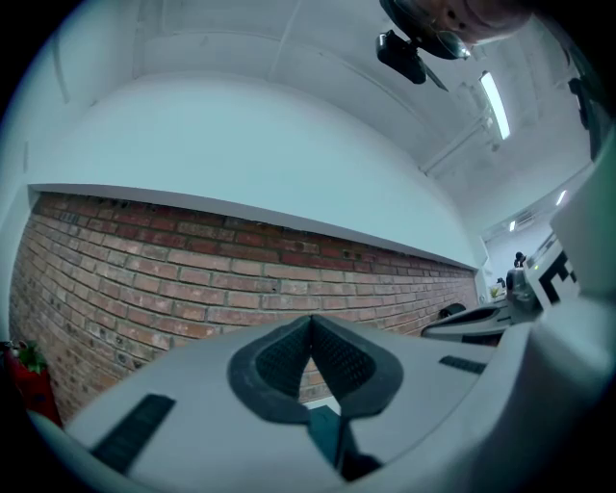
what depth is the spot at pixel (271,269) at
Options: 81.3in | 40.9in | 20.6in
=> 20.6in
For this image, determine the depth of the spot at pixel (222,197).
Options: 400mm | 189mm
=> 400mm
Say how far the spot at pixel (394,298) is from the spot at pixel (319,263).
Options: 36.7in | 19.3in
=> 19.3in
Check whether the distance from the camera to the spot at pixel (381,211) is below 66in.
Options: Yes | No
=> Yes
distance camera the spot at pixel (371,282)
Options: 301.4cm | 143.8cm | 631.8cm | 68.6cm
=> 68.6cm
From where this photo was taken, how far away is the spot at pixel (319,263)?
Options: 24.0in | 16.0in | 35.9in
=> 24.0in
